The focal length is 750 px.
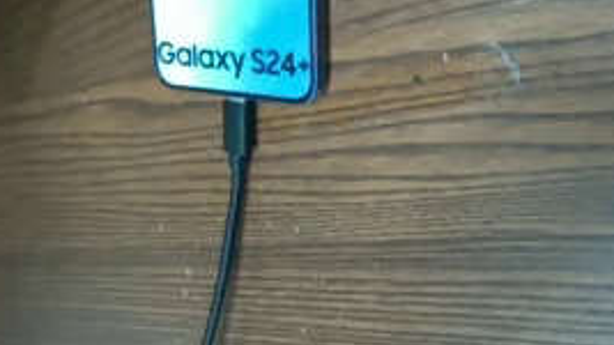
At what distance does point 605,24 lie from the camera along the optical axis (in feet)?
0.686

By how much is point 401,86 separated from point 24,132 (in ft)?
0.659

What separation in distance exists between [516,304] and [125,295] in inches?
7.41

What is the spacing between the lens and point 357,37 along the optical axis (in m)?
0.253

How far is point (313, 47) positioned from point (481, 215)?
8.0 cm

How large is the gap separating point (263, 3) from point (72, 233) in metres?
0.166

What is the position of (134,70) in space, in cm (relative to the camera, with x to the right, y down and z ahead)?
(-7.0, -4.2, 31.2)

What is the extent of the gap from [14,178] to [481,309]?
9.50 inches

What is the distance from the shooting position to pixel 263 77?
0.268 m

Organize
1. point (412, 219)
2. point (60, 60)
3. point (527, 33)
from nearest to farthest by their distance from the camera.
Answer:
point (527, 33) < point (412, 219) < point (60, 60)

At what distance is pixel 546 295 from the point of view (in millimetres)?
240

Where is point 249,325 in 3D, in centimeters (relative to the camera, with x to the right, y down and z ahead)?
(-2.3, 6.4, 31.6)

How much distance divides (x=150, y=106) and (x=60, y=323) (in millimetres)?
141

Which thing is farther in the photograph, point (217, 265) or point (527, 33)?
point (217, 265)

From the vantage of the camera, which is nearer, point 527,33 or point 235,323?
point 527,33

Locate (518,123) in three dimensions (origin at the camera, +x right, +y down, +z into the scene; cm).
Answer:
(6.7, -1.6, 23.1)

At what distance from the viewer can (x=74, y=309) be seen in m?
0.378

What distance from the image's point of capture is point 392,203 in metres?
0.263

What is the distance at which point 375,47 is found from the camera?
25.0cm

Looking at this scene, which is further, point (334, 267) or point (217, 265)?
point (217, 265)

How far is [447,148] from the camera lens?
246mm

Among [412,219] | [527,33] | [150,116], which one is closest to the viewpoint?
[527,33]

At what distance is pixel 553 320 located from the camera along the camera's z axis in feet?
0.792
